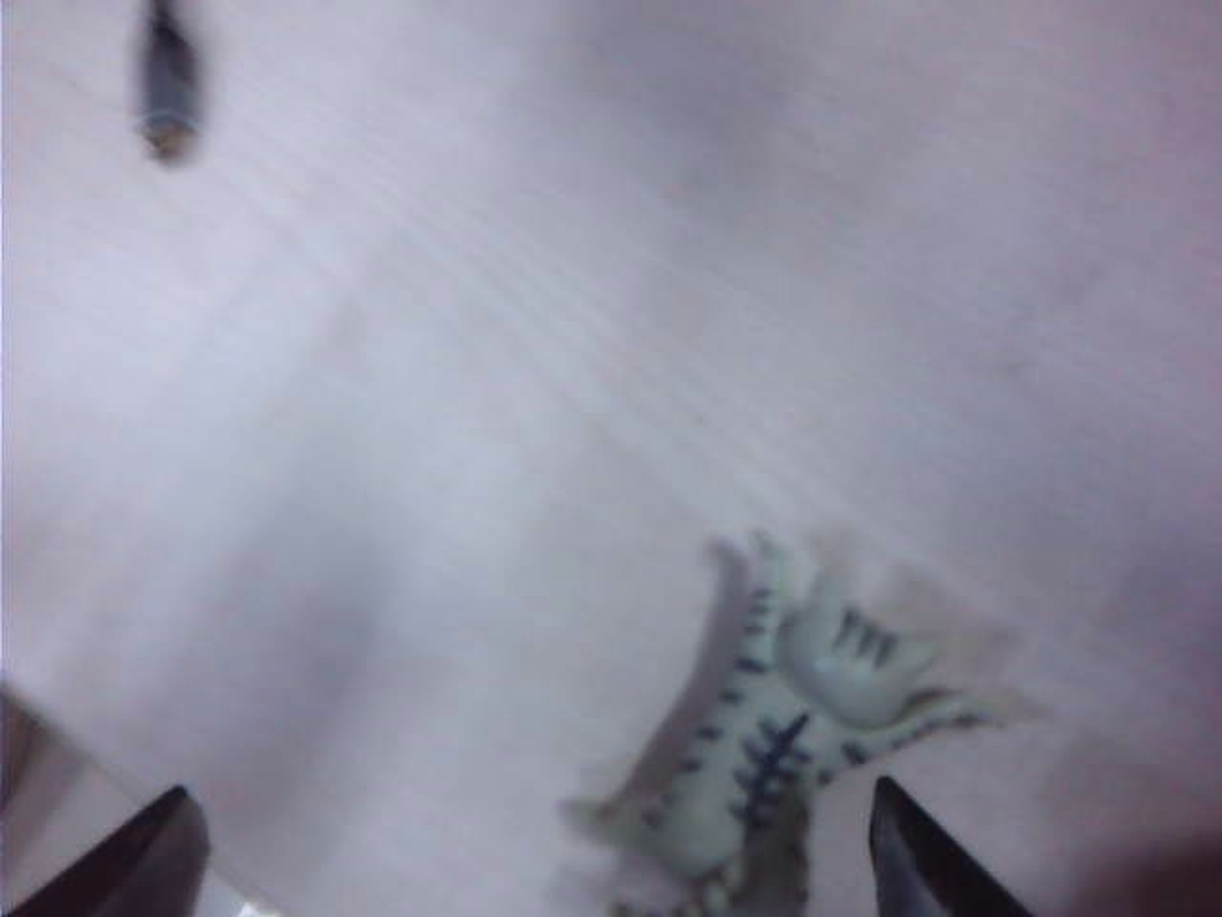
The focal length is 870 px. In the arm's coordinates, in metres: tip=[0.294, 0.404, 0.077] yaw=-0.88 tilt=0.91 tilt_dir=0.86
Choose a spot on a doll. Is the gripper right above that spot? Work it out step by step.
Doll: pixel (783, 736)
Spot straight below the gripper: (620, 788)
Gap right in the picture ≈ 0.025 m
Gap up in the picture ≈ 0.008 m
Picture right, in the arm's axes = (cos(yaw), sin(yaw)) = (cos(-0.88), sin(-0.88)) = (0.637, -0.771)
Picture up, in the arm's axes = (-sin(yaw), cos(yaw)) = (0.771, 0.637)
Move = gap right * picture right + gap up * picture up = 0.025 * (0.637, -0.771) + 0.008 * (0.771, 0.637) = (0.022, -0.014) m
Target = tip + move = (0.294, 0.404) + (0.022, -0.014) = (0.316, 0.390) m
Length of the move = sqrt(0.022^2 + (-0.014)^2) = 0.026 m
Lined up (within 0.02 m)? 0.026 >= 0.02, so no
